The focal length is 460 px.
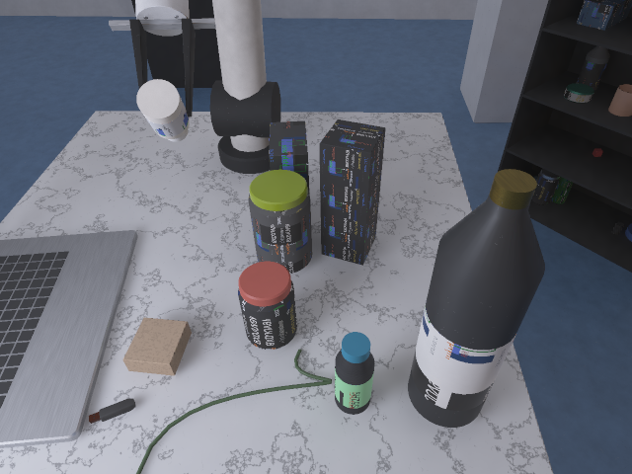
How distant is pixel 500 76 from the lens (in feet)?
7.083

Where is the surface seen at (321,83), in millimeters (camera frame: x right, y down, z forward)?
(32, -908, 2709)

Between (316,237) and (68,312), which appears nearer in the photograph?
(68,312)

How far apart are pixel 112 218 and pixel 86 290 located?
179 millimetres

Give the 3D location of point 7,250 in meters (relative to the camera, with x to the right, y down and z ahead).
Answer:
(-0.494, 0.021, 0.734)

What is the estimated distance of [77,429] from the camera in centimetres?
51.6

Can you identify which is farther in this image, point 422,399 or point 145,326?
point 145,326

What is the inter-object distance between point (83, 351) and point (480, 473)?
49.6 cm

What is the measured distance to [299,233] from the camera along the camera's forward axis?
64.8 cm

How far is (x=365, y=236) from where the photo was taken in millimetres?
672

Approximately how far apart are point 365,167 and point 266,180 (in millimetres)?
144

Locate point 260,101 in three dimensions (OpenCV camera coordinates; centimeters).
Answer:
(-10.0, -24.3, 82.0)

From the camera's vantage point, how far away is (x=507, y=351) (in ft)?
1.430

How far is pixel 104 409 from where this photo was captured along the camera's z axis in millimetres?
533

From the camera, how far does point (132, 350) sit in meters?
0.573

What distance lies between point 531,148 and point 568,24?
1.439 ft

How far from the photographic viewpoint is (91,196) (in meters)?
0.855

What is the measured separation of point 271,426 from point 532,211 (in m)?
1.585

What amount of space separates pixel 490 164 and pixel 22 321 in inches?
75.00

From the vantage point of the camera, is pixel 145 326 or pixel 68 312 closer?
pixel 145 326

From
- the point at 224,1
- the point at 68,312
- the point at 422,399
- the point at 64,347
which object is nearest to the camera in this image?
the point at 422,399

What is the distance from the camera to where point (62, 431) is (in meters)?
0.514

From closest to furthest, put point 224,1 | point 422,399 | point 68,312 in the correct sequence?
point 422,399 < point 68,312 < point 224,1
